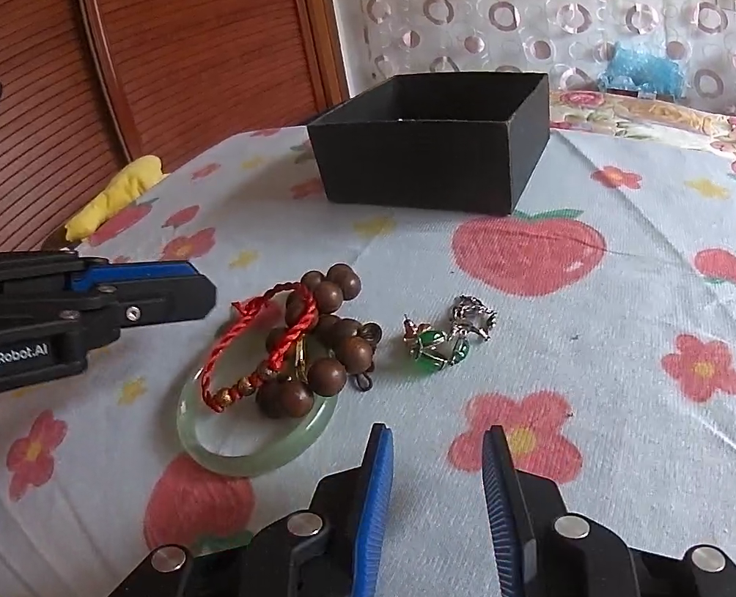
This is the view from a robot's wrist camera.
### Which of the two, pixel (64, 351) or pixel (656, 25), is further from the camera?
pixel (656, 25)

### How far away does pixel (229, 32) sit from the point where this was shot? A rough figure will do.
approximately 101 cm

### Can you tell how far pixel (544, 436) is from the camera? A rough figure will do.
approximately 14 cm

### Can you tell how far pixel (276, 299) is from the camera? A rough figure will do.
approximately 23 cm

